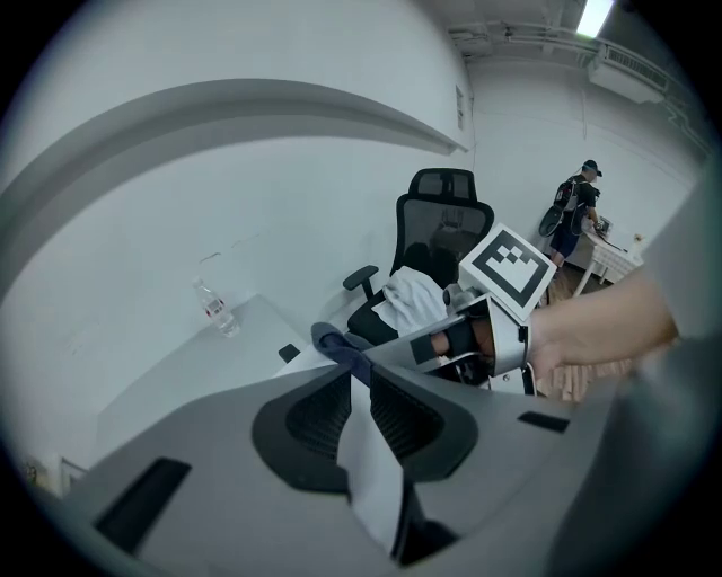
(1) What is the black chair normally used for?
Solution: It is normally used for sitting on, such as while working at a desk.
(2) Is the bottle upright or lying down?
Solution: The bottle appears to be tilted in this view, but it looks like it is standing upright on the surface.
(3) In the actual world, the cloth located at 339,342 is how far from the point at 455,363 in cm?
Solution: I'd say 9.5cm.
(4) Verify: the point at 455,363 has smaller depth from the camera than the point at 499,162. True or false?
Solution: true
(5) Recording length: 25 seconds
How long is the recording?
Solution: 25 seconds
(6) Depth-wise, which is further back, the cloth located at 339,342 or the point at 449,154?
Solution: The point at 449,154 is the more distant one.
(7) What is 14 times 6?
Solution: 14 times 6 is 84.
(8) Camera distance of the point at 362,259 in cm?
Solution: It's about 113.9cm away.
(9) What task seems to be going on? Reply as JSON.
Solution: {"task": "handling a dark blue cloth with a gripper"}
